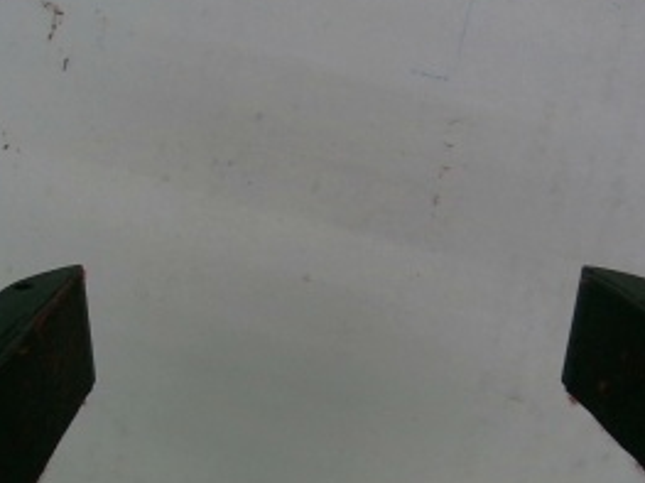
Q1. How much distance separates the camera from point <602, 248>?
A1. 211 millimeters.

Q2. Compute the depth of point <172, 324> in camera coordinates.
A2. 213 millimeters.

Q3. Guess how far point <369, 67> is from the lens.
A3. 206 millimeters.

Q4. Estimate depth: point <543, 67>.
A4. 206 millimeters.

